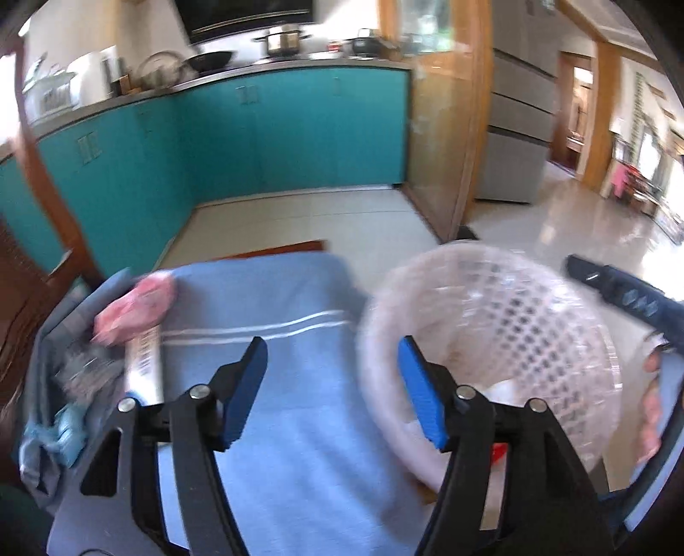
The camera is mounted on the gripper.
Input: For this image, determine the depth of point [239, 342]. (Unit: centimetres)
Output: 24.7cm
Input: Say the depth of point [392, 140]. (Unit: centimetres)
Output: 132.0cm
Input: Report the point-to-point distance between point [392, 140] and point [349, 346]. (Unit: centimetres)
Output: 140.4cm
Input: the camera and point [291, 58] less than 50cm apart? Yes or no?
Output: No
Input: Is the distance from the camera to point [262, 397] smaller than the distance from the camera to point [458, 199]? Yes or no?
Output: Yes
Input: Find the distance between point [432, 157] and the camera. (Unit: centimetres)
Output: 108.0cm
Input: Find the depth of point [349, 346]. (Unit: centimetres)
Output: 23.3cm
